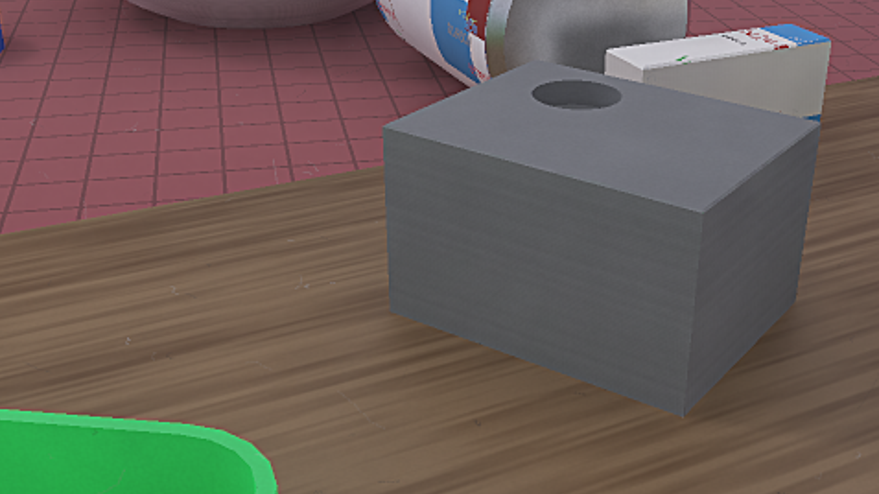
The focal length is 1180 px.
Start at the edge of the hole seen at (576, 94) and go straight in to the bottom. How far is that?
0.6 cm.
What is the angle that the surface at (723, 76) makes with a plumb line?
0 degrees.
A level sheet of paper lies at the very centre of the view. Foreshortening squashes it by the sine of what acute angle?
26 degrees.
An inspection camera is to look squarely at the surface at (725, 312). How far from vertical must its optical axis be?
90 degrees.
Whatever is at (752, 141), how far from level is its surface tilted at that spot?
0 degrees.
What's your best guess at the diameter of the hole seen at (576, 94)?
2.2 cm.
